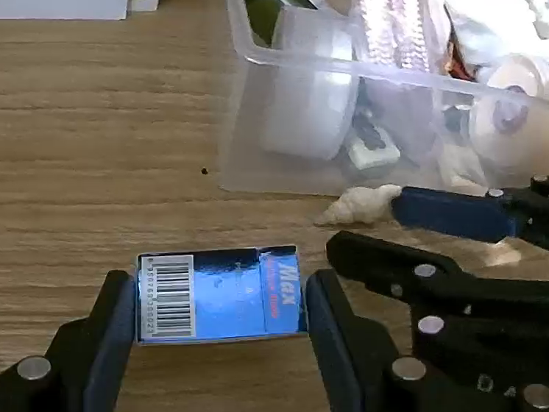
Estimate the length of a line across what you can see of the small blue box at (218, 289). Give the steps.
Real size ≈ 2.6 cm
Edge pixels: (216, 250), (221, 343)
Size in pixels = √((221 − 216)² + (343 − 250)²) = 93 px
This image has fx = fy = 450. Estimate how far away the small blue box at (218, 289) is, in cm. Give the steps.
Depth = focal length × real size / size in pixels = 450 × 2.6 / 93 = 12.6 cm
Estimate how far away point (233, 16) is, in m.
0.15
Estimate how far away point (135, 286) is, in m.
0.12
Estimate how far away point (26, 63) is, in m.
0.22
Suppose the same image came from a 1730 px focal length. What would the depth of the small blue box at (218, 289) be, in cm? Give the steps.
Depth = focal length × real size / size in pixels = 1730 × 2.6 / 93 = 48.4 cm
